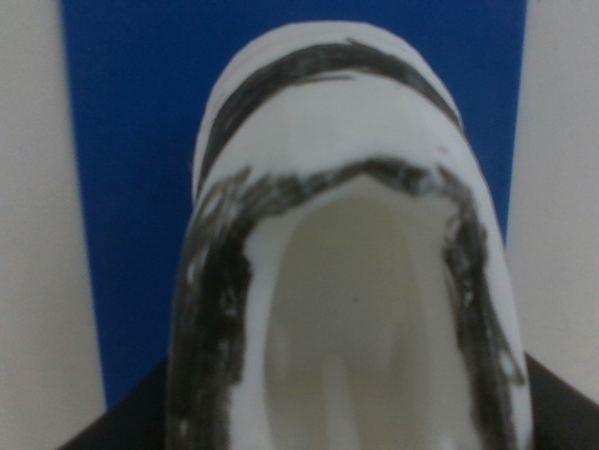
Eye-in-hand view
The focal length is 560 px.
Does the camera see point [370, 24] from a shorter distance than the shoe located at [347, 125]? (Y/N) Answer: N
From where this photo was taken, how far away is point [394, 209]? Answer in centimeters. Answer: Somewhere near 8.7 cm.
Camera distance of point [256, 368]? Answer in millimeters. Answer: I'd say 80 mm.
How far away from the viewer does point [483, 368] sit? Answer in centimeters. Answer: Close to 9.3 cm.
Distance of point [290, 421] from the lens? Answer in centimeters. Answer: About 10.3 cm.
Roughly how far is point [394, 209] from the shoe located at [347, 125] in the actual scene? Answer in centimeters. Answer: Somewhere around 1.5 cm.
